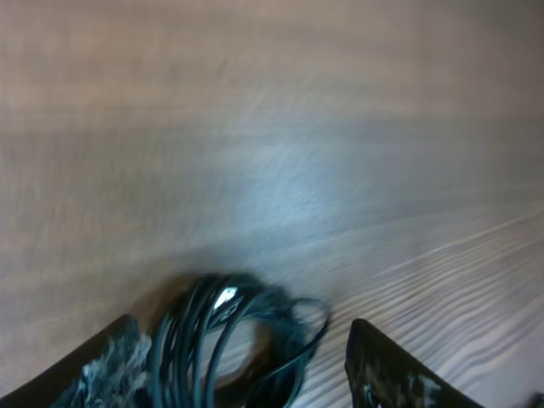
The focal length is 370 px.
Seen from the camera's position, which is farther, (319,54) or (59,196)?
(319,54)

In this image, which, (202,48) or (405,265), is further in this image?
(405,265)

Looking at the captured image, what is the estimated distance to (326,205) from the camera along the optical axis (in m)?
0.248

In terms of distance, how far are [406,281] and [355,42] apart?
0.618 feet

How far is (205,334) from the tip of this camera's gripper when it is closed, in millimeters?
99

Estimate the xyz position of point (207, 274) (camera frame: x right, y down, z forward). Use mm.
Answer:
(-34, 38, 193)

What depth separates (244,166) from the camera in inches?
8.21

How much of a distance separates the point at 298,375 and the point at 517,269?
340mm

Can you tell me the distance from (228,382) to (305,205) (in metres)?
0.113

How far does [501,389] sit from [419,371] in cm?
43.9

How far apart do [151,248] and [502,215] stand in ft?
1.274

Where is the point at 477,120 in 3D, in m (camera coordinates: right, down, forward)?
(0.206, -0.084, 0.380)

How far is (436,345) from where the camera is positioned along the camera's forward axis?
0.330m

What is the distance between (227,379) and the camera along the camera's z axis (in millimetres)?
200

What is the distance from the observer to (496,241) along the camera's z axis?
40.4 centimetres

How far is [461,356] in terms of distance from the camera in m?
0.356

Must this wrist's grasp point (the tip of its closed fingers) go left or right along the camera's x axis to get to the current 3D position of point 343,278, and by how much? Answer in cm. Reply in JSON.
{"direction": "right", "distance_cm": 5.6}

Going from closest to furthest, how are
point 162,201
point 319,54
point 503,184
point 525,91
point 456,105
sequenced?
point 162,201
point 319,54
point 456,105
point 503,184
point 525,91

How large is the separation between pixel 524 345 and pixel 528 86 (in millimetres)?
308

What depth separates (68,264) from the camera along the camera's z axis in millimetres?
152

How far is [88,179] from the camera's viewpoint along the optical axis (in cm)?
15.8

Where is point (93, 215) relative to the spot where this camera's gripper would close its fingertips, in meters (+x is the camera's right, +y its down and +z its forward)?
(-0.073, -0.029, 0.064)

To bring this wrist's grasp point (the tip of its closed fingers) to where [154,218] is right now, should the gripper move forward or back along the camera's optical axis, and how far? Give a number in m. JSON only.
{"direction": "forward", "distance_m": 0.081}

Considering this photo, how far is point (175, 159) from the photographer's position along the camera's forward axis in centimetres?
18.3

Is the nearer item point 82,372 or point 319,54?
point 82,372

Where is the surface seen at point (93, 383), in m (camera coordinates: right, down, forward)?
(-0.033, 0.033, 0.065)

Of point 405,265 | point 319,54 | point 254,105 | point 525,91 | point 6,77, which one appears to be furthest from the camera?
point 525,91
